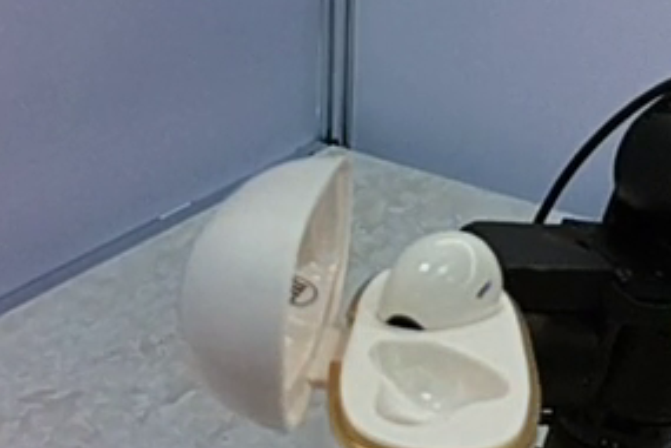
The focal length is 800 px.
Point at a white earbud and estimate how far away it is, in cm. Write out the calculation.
Location: (441, 284)
Opposite edges: (387, 280), (500, 280)
Span in the image = 500 - 387 = 113 px
True span ≈ 1.3 cm
Distance = focal length · true span / span in the image = 800 · 1.3 / 113 = 9.2 cm
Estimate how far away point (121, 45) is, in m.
0.71
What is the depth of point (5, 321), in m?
0.59
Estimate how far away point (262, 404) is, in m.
0.07
